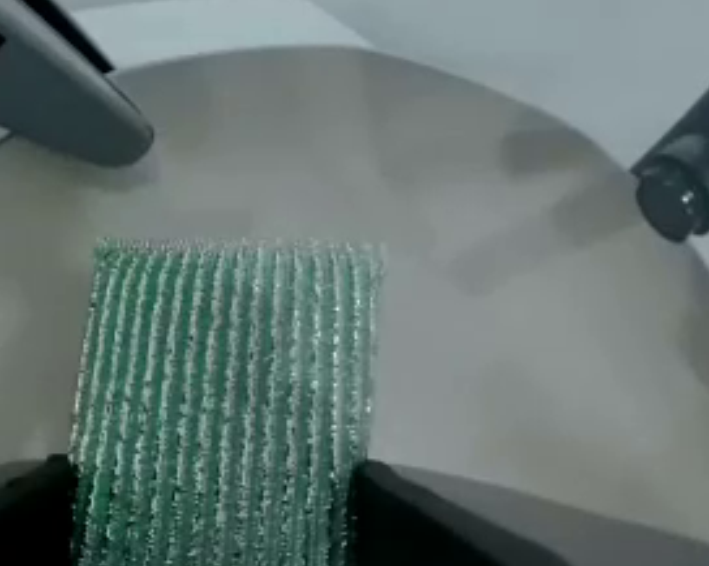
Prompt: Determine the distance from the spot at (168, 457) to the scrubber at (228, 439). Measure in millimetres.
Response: 14 millimetres

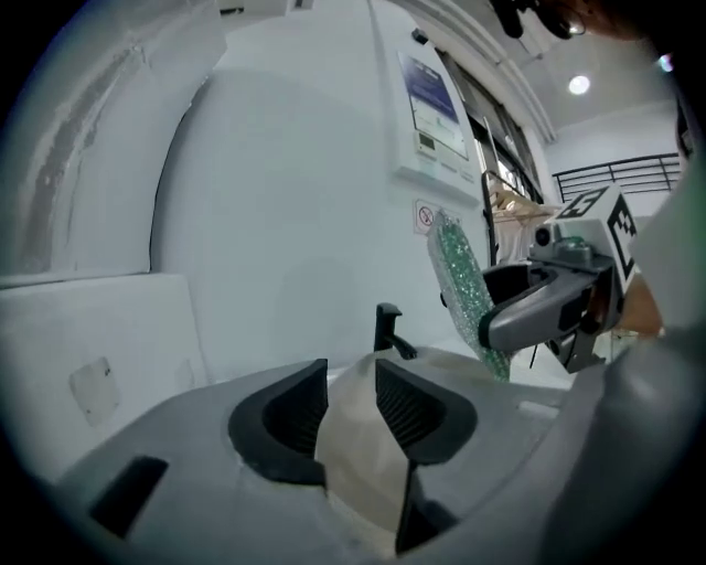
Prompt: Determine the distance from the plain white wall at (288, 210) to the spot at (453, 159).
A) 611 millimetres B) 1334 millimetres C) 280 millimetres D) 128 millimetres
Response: A) 611 millimetres

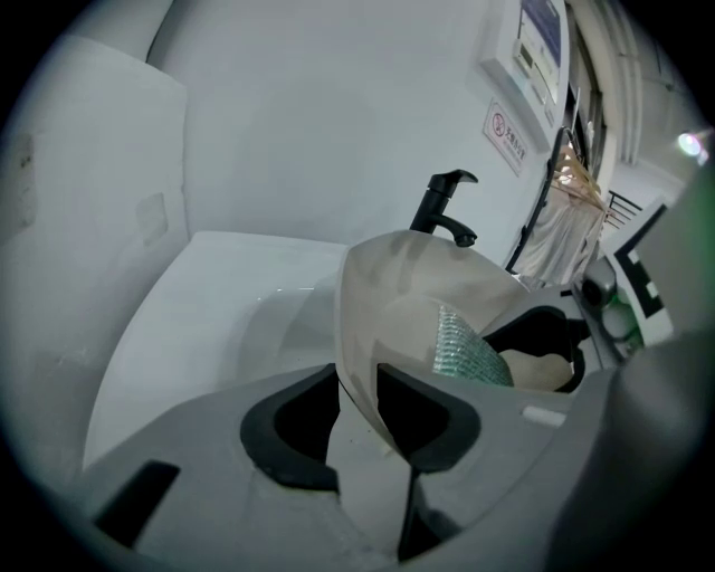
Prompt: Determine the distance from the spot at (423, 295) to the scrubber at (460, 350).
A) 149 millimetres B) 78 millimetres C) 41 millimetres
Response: A) 149 millimetres

